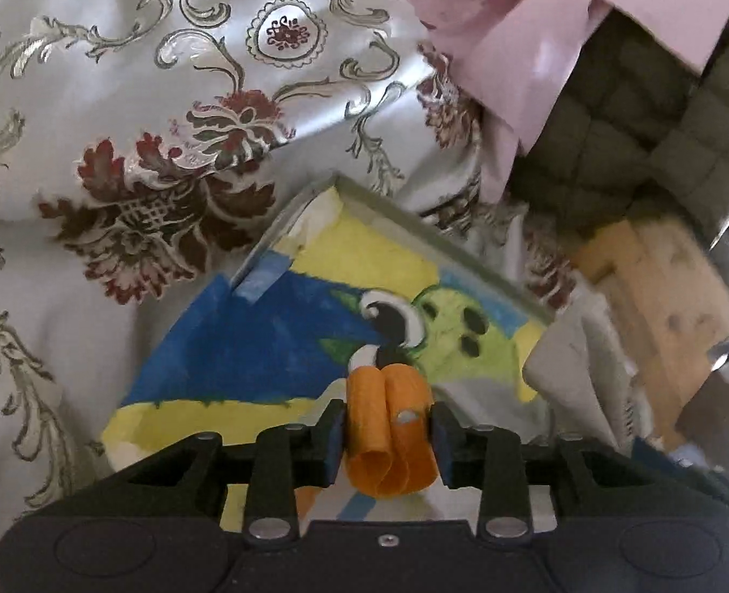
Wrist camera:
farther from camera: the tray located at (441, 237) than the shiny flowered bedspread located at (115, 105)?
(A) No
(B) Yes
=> B
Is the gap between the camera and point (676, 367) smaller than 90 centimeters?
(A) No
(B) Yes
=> B
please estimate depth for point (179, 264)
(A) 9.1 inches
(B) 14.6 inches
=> A
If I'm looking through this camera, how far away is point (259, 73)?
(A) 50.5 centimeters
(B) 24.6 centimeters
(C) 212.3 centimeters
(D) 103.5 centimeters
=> B
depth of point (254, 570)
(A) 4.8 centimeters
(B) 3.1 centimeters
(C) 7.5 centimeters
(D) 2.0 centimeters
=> A
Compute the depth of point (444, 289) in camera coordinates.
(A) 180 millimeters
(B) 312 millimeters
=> B
